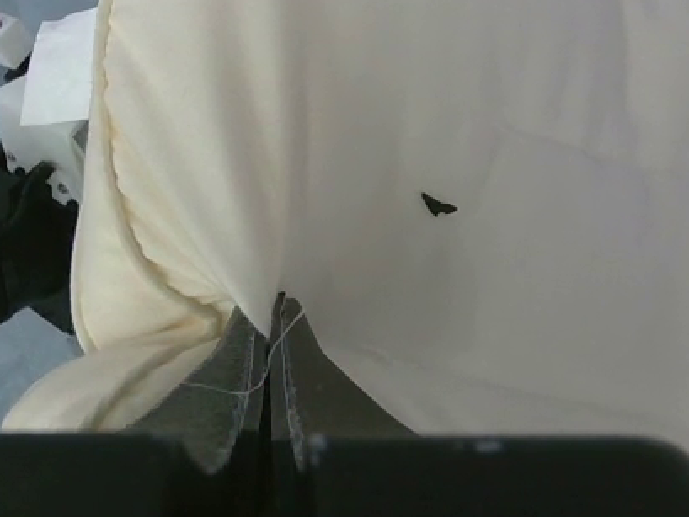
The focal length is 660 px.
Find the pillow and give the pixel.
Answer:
(501, 68)

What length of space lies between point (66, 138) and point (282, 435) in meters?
0.235

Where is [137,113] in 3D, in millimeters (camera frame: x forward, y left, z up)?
(161, 53, 37)

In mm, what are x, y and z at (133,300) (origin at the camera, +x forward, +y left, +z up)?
(148, 48, -10)

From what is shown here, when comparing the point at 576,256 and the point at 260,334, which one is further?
the point at 576,256

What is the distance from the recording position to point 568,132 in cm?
29.1

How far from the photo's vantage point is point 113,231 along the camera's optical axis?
152mm

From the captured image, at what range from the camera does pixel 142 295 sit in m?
0.148

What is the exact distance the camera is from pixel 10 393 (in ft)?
1.796

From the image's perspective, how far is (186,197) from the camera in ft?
0.509

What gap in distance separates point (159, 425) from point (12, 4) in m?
0.640

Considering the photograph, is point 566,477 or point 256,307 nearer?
point 566,477

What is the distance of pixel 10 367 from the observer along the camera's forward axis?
55.0cm

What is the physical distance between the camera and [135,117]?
0.161 metres

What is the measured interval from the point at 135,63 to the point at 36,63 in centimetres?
14.3

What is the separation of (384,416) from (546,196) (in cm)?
22.6

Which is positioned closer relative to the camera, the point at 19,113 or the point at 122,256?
the point at 122,256

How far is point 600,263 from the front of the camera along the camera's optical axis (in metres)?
0.289
